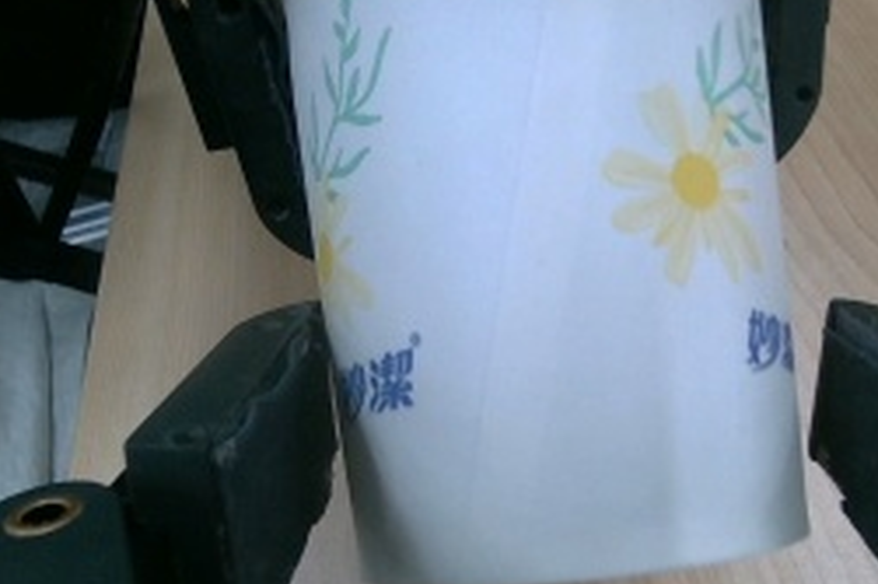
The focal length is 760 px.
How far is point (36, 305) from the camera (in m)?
0.30
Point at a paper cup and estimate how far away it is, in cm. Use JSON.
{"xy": [526, 26], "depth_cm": 7.4}
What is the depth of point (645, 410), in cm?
7.3
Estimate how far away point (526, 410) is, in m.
0.07
